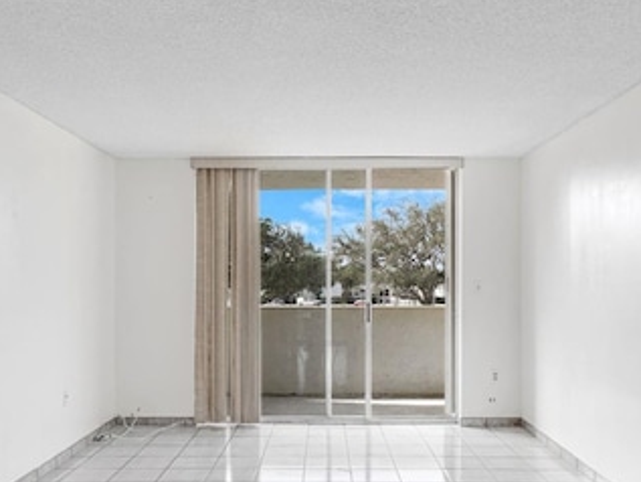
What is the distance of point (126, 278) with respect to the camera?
6.05m

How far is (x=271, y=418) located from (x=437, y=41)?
4.10m

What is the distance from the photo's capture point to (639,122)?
379 cm

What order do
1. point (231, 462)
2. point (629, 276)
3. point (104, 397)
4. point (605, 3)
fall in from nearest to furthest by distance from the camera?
point (605, 3) → point (629, 276) → point (231, 462) → point (104, 397)

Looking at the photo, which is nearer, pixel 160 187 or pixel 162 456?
pixel 162 456

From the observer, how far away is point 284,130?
493cm

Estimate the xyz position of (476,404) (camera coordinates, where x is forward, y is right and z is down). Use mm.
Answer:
(5984, 1459, 1533)

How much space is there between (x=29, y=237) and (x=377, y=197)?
10.6ft

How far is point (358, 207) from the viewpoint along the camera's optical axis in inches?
249

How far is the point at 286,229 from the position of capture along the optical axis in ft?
20.9

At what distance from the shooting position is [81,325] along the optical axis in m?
5.19

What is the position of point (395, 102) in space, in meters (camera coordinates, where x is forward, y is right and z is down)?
(4.17, 0.47, -0.86)

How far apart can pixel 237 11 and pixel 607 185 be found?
2.66 m

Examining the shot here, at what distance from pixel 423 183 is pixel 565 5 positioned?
12.0 feet

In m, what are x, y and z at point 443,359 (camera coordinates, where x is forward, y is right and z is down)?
(6.47, 1.24, 1.20)

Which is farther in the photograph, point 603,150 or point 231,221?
point 231,221

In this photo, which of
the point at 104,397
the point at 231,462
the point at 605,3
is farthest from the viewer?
the point at 104,397

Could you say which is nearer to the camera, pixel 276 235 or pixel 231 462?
pixel 231 462

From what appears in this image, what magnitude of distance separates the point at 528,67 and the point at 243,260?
10.8 feet

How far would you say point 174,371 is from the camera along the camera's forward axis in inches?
236

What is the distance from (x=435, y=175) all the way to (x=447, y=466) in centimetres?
288

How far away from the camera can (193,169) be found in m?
6.09

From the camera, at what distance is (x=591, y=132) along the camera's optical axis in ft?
14.8
